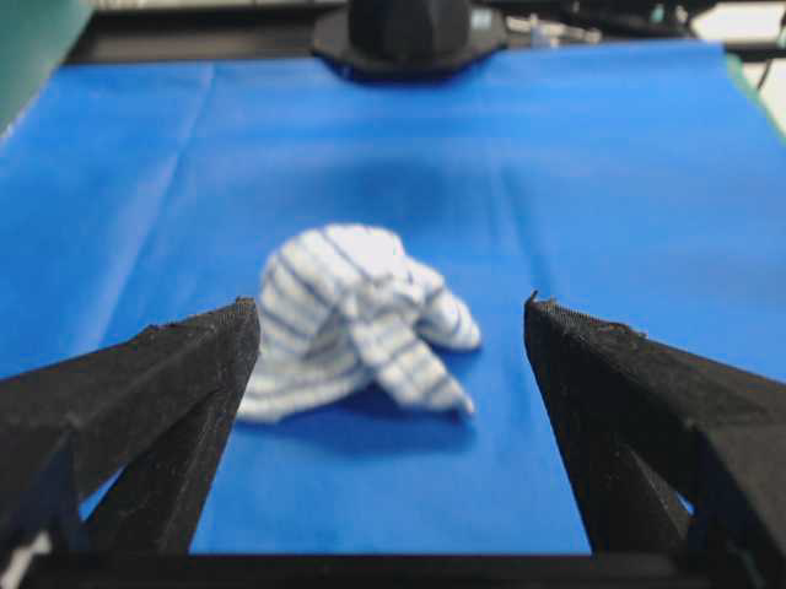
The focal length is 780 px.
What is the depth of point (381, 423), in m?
0.433
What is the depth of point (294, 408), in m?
0.436
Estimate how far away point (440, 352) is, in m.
0.471
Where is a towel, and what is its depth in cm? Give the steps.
Position in the image: (348, 306)
Edge pixels: (359, 225), (359, 389)
Apparent size = 389 − 225 = 164 px
Physical size ≈ 9.9 cm
Distance = focal length × physical size / apparent size = 780 × 9.9 / 164 = 47.1 cm
